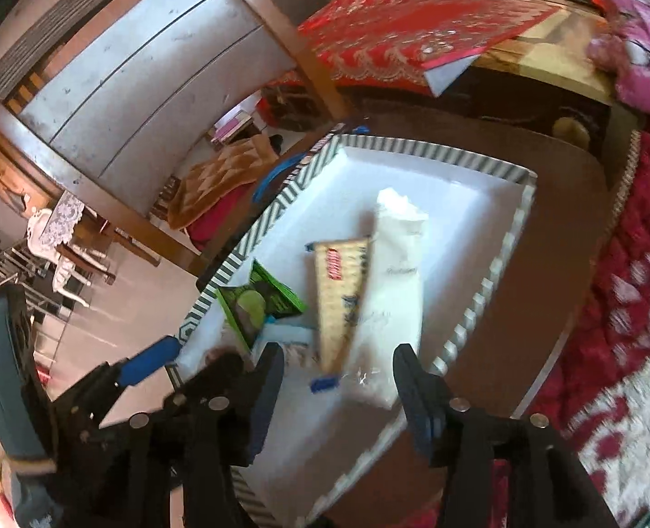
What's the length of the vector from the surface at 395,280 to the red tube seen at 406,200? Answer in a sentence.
I don't see any red tube in this image.
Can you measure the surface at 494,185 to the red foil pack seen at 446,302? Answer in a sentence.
No red foil pack in view, so I can't say.
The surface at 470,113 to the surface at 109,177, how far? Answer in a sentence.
Measured point to point, the surface at 470,113 and the surface at 109,177 are 0.642 m apart.
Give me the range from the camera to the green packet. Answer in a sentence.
The range from the camera to the green packet is 0.216 m.
